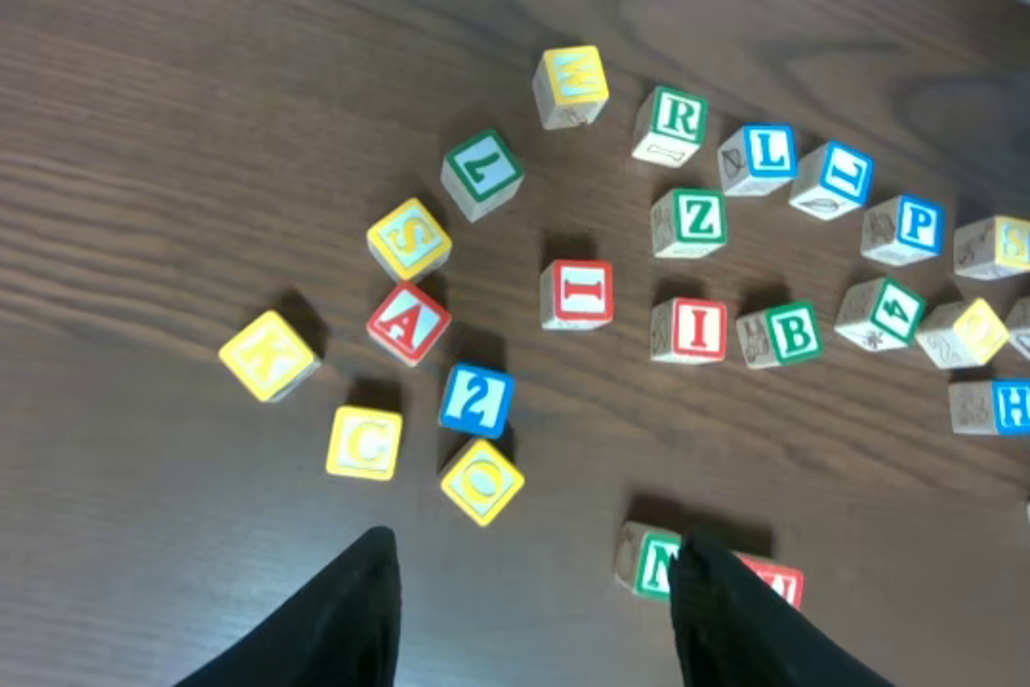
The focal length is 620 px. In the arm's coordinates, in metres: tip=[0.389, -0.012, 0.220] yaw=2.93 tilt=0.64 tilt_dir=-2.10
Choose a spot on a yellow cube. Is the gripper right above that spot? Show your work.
Yellow cube: pixel (481, 478)
Spot straight below the gripper: (425, 475)
Offset right in the image ≈ 0.024 m
Offset up in the image ≈ 0.001 m
Image right, in the arm's axes = (cos(yaw), sin(yaw)) = (cos(2.93), sin(2.93)) = (-0.978, 0.210)
Image up, in the arm's axes = (-sin(yaw), cos(yaw)) = (-0.210, -0.978)
Move = offset right * image right + offset up * image up = 0.024 * (-0.978, 0.210) + 0.001 * (-0.210, -0.978) = (-0.024, 0.004) m
Goal = tip + move = (0.389, -0.012) + (-0.024, 0.004) = (0.365, -0.008) m
Distance to move = sqrt((-0.024)^2 + 0.004^2) = 0.024 m
Lined up (within 0.02 m)? 0.024 >= 0.02, so no
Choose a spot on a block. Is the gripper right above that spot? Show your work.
Block: pixel (269, 359)
Spot straight below the gripper: (425, 475)
Offset right in the image ≈ -0.073 m
Offset up in the image ≈ 0.053 m
Image right, in the arm's axes = (cos(yaw), sin(yaw)) = (cos(2.93), sin(2.93)) = (-0.978, 0.210)
Image up, in the arm's axes = (-sin(yaw), cos(yaw)) = (-0.210, -0.978)
Move = offset right * image right + offset up * image up = -0.073 * (-0.978, 0.210) + 0.053 * (-0.210, -0.978) = (0.060, -0.067) m
Goal = tip + move = (0.389, -0.012) + (0.060, -0.067) = (0.449, -0.079) m
Distance to move = sqrt(0.060^2 + (-0.067)^2) = 0.090 m
Lined up (within 0.02 m)? 0.090 >= 0.02, so no
